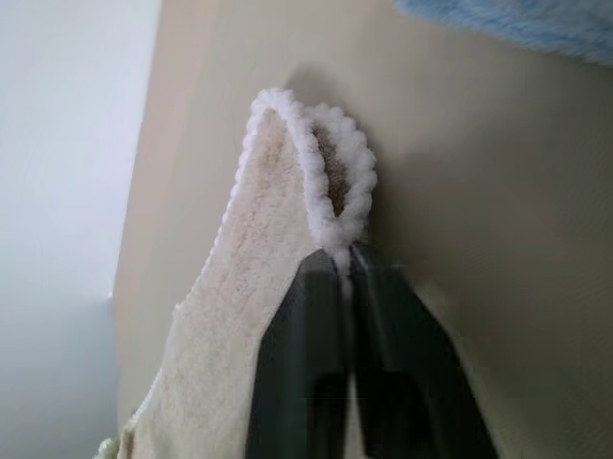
What's the spatial distance between the spot at pixel (x=367, y=51) and the spot at pixel (x=223, y=295), in inches? Just the number.
3.9
How far away does the spot at pixel (x=346, y=234) sit from the point where this was shot, in inches? Just the number.
3.6
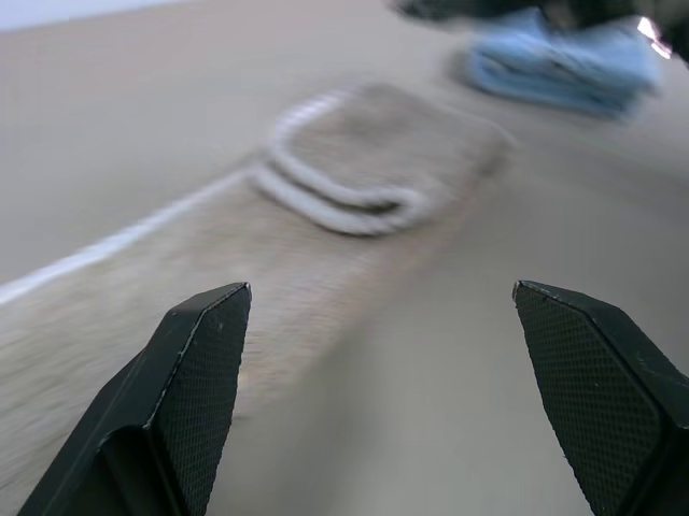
What's the spatial distance between the spot at pixel (x=183, y=205) and the spot at pixel (x=207, y=268), in inches? Just the number.
2.0
How far away does the spot at pixel (x=311, y=213) sit from the point where this was shot, in inches? Just the number.
8.8
